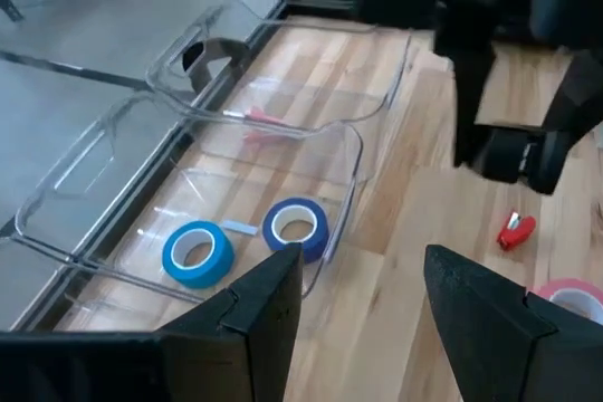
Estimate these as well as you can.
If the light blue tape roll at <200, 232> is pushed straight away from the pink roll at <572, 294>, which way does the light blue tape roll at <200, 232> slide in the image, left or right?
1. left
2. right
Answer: 1. left
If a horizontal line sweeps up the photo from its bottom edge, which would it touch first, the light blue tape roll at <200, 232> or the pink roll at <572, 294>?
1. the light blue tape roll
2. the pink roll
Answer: 2. the pink roll
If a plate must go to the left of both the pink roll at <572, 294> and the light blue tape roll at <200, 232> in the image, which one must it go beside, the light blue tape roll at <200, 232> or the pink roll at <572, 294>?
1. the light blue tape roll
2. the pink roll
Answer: 1. the light blue tape roll
